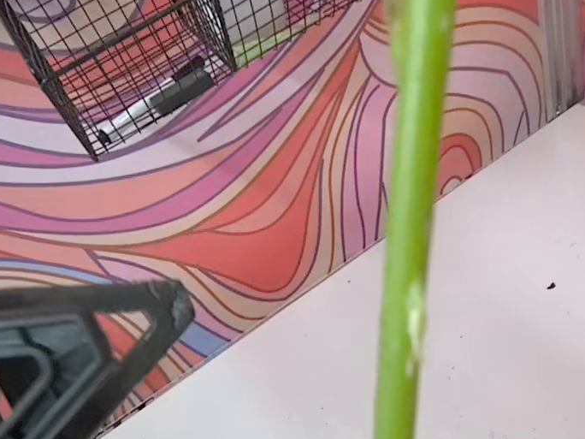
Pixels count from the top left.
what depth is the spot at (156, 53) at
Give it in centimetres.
55.2 cm.

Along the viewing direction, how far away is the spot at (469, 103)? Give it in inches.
I'd say 28.6 in.

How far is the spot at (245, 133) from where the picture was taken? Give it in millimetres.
It's roughly 627 mm from the lens.

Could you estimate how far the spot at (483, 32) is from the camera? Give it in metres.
Approximately 0.695 m.

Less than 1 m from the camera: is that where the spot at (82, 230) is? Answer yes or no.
Yes.

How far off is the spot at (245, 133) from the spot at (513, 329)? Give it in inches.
About 13.0 in, straight-line.

